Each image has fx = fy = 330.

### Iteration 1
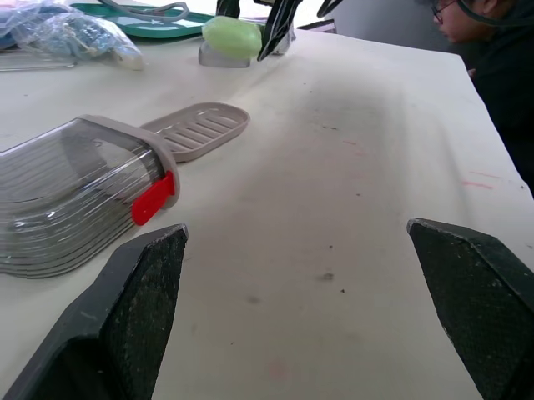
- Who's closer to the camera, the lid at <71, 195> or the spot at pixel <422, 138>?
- That's the lid at <71, 195>.
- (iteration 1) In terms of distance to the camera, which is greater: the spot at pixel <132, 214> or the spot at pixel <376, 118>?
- Looks like the spot at pixel <376, 118>.

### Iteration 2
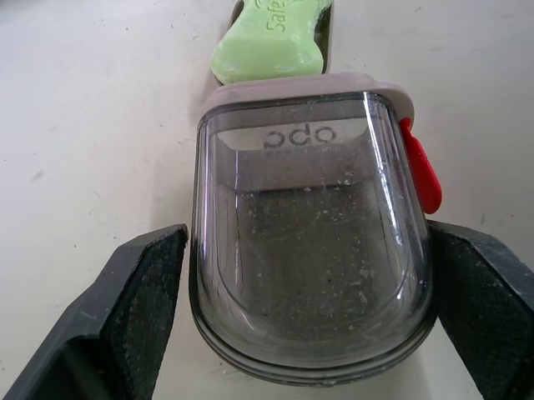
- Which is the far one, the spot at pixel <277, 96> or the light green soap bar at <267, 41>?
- The light green soap bar at <267, 41>, by depth.
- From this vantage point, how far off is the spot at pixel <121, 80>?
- I'd estimate 18.4 cm.
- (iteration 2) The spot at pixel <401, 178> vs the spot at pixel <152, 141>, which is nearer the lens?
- The spot at pixel <401, 178> is closer.
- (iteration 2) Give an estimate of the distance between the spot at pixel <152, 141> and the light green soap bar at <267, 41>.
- That's roughly 7.0 cm.
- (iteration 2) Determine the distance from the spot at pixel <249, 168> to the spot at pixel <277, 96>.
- That's roughly 2.7 cm.
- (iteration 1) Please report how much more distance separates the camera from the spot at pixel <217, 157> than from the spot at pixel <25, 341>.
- 11.9 cm farther.
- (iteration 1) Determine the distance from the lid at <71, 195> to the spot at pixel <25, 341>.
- My estimate is 5.9 cm.
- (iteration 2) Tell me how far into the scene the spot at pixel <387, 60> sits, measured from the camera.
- I'd estimate 16.7 cm.
